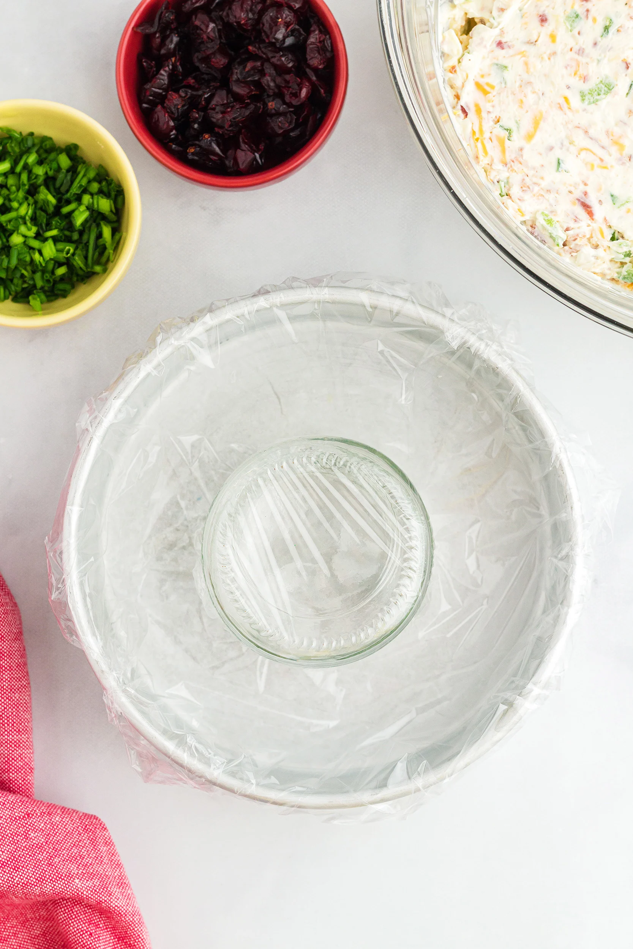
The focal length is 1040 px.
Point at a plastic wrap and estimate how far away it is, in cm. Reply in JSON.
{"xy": [381, 407], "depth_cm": 47.9}
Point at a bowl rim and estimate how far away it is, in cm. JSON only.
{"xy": [120, 692], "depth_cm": 44.7}
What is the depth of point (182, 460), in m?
0.48
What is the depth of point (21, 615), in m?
0.51
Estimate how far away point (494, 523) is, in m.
0.47
